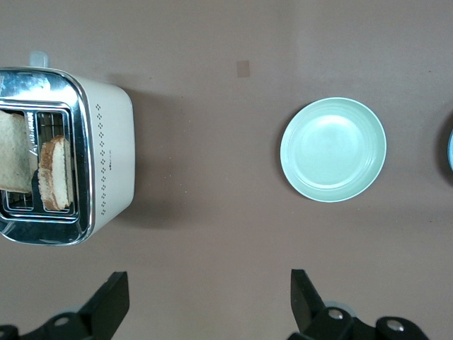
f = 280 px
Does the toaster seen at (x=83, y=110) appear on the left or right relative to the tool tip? left
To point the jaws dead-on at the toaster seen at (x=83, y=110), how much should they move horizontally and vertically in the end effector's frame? left 18.1 cm, then up 12.8 cm
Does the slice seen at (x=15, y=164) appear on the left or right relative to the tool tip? left
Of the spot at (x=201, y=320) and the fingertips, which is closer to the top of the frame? the fingertips
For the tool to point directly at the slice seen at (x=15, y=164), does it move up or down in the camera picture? up
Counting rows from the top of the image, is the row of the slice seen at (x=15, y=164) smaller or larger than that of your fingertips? smaller
